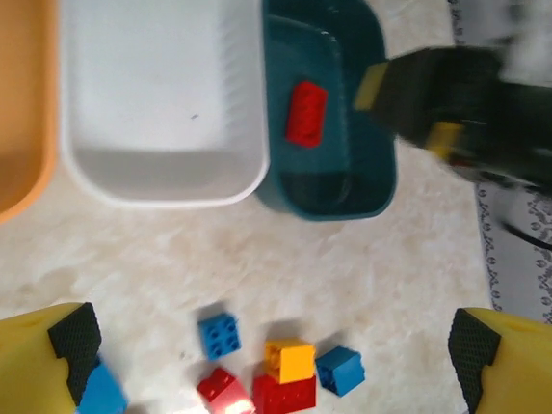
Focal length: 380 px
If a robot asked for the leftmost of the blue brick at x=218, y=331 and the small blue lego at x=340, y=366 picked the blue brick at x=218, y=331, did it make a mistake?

no

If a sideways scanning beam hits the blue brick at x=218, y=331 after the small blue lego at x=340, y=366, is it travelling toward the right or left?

left

